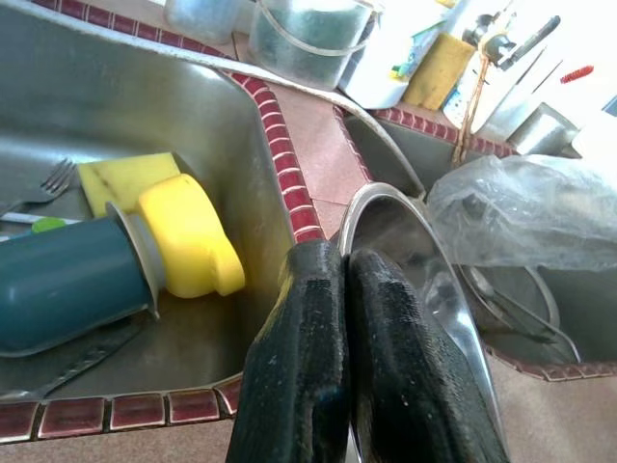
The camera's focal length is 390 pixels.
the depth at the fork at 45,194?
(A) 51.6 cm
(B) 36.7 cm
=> B
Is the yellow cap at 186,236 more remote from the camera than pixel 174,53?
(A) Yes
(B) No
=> B
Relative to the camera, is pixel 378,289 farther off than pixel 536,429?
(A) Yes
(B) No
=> B
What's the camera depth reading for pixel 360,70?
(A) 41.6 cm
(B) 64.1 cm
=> A
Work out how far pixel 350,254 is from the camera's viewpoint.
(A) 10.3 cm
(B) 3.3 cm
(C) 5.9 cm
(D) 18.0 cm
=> A
